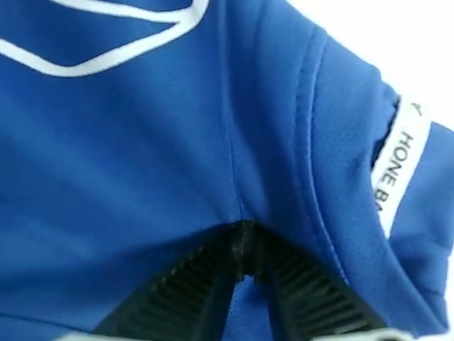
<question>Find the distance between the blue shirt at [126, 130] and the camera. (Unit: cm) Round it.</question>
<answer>roughly 12 cm</answer>
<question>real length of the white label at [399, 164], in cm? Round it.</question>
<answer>roughly 3 cm</answer>
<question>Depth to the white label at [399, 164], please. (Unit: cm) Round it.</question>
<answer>roughly 11 cm</answer>
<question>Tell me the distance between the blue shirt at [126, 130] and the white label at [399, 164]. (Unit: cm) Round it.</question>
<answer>roughly 8 cm</answer>
